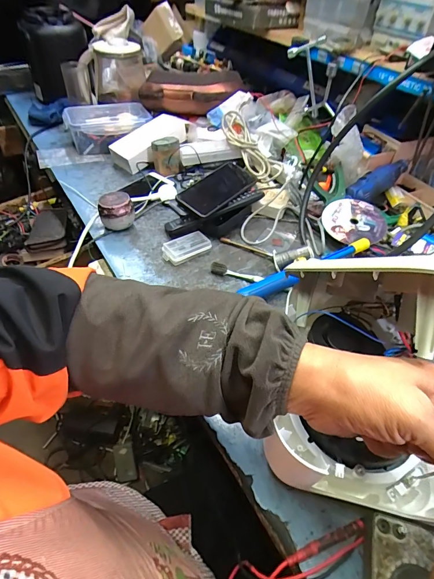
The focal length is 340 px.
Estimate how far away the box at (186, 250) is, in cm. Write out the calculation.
Opposite edges: (163, 258), (209, 239)
Actual size ≈ 9.0 cm
Size in the image = √((209 − 163)² + (258 − 239)²) = 50 px
Depth = focal length × actual size / size in the image = 340 × 9.0 / 50 = 61.2 cm
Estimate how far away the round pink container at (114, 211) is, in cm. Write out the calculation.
Opposite edges: (116, 191), (116, 231)
Actual size ≈ 7.7 cm
Size in the image = 231 − 191 = 40 px
Depth = focal length × actual size / size in the image = 340 × 7.7 / 40 = 65.5 cm
